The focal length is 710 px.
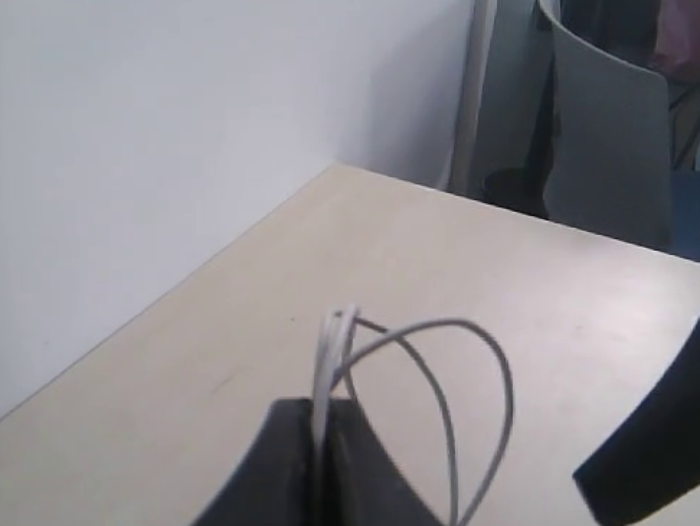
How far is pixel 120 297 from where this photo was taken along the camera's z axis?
736mm

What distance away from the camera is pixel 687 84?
274.7cm

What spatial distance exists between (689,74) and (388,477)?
3.177 metres

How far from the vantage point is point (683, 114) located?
8.921 ft

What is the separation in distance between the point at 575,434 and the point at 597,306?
0.207 meters

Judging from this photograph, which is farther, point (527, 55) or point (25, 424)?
point (527, 55)

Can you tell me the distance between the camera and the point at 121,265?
0.720m

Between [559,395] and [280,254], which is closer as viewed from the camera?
[559,395]

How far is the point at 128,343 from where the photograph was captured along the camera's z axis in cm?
73.5

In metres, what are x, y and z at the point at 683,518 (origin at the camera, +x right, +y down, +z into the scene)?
(0.267, 0.205, 0.590)

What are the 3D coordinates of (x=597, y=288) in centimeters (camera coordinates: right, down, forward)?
(28.7, 3.0, 84.6)

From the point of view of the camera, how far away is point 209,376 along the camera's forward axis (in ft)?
2.295

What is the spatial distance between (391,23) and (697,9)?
2266 mm

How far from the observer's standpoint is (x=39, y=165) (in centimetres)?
58.5

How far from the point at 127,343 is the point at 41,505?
20.0 centimetres

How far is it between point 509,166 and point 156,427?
227.9 cm

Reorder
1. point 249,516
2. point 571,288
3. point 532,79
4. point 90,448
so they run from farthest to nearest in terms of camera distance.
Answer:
point 532,79, point 571,288, point 90,448, point 249,516

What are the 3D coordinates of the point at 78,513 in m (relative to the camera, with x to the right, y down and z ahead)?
(-0.218, 0.201, 0.564)

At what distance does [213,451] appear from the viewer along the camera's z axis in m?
0.622

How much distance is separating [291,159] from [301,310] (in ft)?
0.860

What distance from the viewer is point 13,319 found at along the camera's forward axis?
614 mm

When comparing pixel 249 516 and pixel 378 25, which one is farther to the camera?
pixel 378 25

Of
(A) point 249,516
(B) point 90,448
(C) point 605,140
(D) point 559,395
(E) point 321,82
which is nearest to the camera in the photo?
(A) point 249,516
